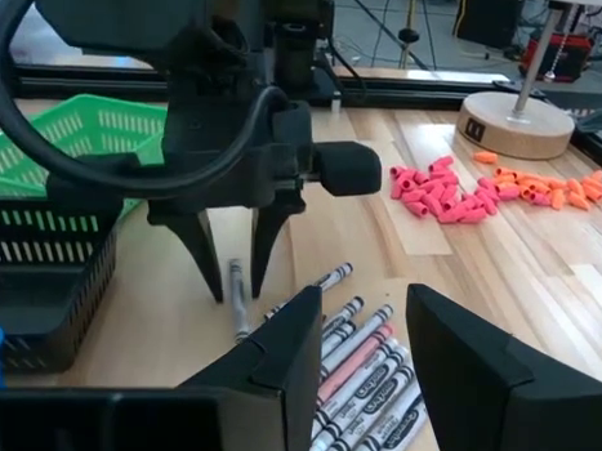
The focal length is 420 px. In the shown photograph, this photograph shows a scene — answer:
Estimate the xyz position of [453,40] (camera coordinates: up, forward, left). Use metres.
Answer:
(1.668, 3.682, -1.374)

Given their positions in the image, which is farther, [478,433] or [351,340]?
[351,340]

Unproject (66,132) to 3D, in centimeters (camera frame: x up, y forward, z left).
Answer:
(8.9, 41.3, 22.2)

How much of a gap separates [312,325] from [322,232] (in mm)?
277

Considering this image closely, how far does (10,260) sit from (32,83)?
13.24 inches

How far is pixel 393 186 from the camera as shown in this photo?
0.408 meters

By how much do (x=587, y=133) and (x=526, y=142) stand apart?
0.360ft

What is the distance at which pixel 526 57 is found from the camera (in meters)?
3.365

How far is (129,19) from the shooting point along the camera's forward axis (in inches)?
5.82

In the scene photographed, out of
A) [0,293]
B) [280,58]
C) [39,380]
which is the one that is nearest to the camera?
[39,380]

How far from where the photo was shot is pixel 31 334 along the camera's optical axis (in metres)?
0.215

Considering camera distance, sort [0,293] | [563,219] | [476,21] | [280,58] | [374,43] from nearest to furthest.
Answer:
[0,293]
[563,219]
[280,58]
[374,43]
[476,21]

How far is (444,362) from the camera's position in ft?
0.260

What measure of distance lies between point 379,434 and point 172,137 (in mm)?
182

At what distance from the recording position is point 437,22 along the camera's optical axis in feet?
12.838

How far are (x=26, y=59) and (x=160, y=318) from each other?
1.606 ft

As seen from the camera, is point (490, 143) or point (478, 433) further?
point (490, 143)

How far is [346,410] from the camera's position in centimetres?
22.5

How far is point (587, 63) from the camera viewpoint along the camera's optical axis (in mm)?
3401

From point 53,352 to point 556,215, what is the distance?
424 mm

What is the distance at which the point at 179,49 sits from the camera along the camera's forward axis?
165mm

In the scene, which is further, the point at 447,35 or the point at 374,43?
the point at 447,35

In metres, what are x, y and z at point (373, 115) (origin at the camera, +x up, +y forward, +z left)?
(0.150, 0.565, -0.099)
